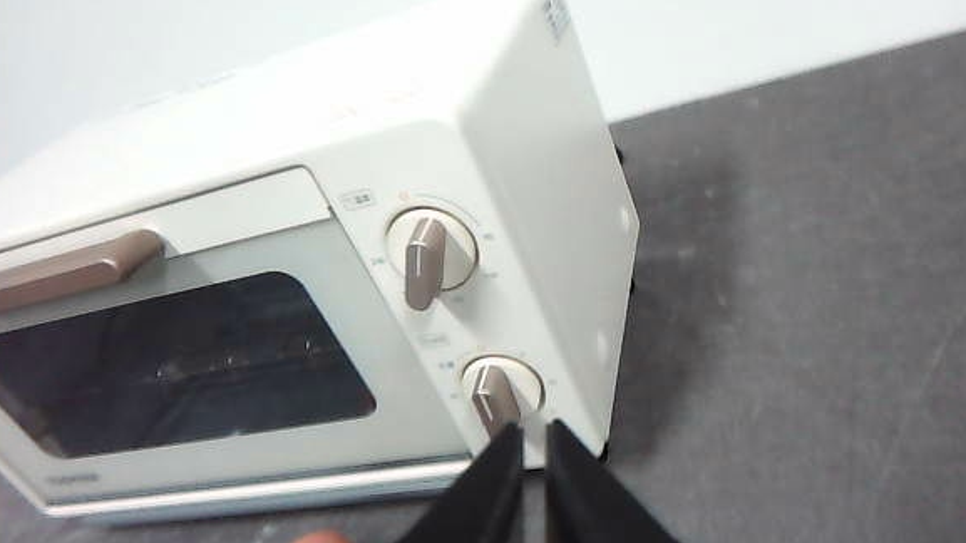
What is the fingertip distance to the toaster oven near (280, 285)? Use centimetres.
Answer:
22.6 centimetres
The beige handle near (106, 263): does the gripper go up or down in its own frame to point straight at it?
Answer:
down
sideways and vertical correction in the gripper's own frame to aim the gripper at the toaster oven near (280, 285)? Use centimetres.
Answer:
left 10.7 centimetres and down 5.3 centimetres
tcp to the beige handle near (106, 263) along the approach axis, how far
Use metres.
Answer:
0.168 metres
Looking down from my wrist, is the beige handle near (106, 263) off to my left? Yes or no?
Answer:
yes
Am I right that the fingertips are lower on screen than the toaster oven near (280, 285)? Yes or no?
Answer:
yes
